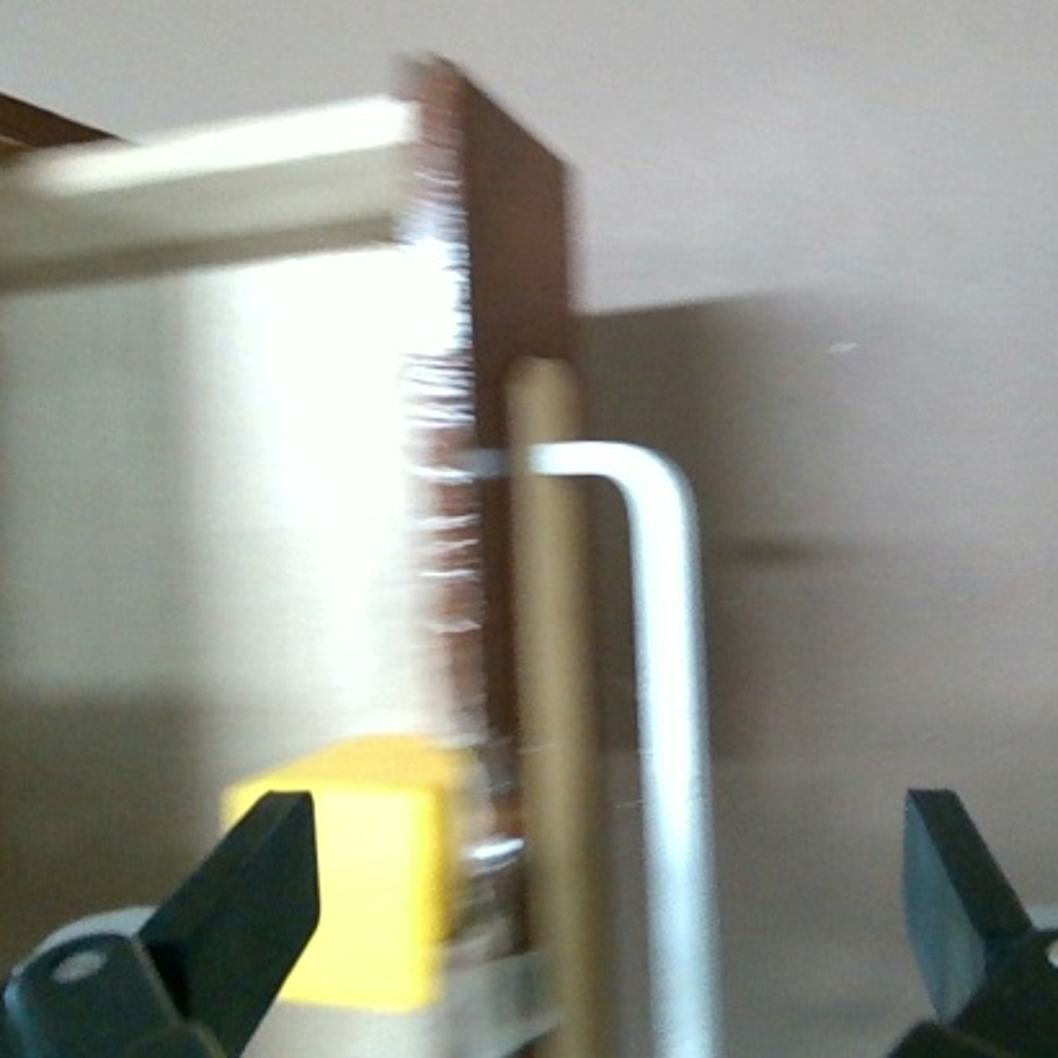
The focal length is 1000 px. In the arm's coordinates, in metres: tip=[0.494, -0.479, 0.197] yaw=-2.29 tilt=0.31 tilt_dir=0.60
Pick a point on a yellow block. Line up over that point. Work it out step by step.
Yellow block: at (385, 788)
Going straight down, the gripper lands at: (810, 612)
Error right in the picture ≈ -0.063 m
Error up in the picture ≈ -0.010 m
Picture right, in the arm's axes = (cos(yaw), sin(yaw)) = (cos(-2.29), sin(-2.29)) = (-0.659, -0.752)
Picture up, in the arm's axes = (-sin(yaw), cos(yaw)) = (0.752, -0.659)
Move = error right · picture right + error up · picture up = -0.063 · (-0.659, -0.752) + (-0.010) · (0.752, -0.659) = (0.034, 0.054) m
Target = tip + move = (0.494, -0.479) + (0.034, 0.054) = (0.528, -0.425) m
Distance to move = √(0.034² + 0.054²) = 0.064 m
Already lined up (within 0.02 m)? 0.064 ≥ 0.02, so no
